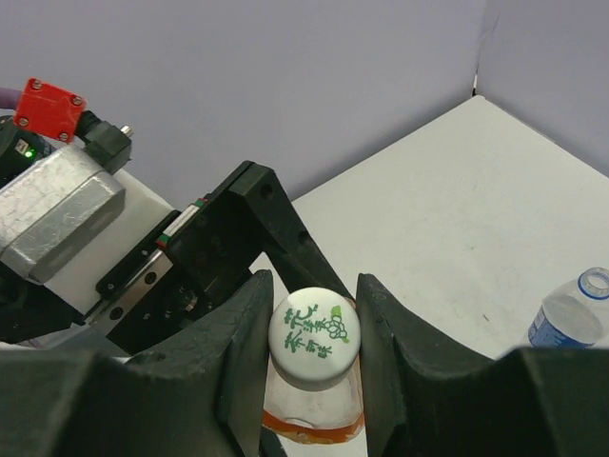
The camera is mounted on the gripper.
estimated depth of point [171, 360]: 7.1 cm.
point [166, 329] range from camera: 20.1 cm.
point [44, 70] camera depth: 48.4 cm.
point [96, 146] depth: 14.8 cm.
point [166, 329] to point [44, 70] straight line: 43.2 cm.
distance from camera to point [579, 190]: 69.9 cm.
